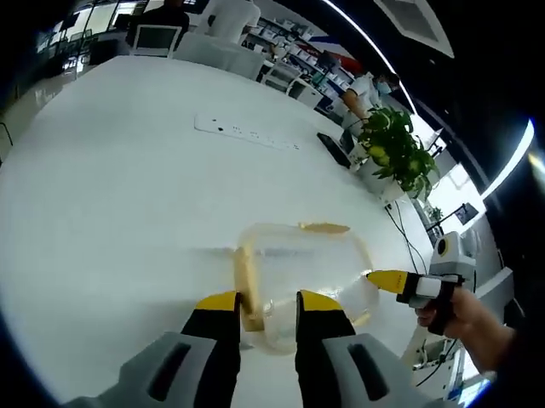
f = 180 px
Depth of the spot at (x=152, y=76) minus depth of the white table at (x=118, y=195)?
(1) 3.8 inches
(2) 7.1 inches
2
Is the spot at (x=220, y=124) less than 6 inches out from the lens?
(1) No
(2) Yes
1
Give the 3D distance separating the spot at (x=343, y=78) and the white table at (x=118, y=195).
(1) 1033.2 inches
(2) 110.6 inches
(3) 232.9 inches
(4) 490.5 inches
3
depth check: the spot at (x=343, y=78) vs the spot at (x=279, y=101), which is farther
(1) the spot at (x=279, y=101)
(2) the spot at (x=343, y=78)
2
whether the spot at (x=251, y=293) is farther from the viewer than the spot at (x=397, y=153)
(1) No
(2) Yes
1
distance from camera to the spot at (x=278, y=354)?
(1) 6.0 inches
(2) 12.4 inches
1
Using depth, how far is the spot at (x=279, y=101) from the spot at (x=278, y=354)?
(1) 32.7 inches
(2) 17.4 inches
1
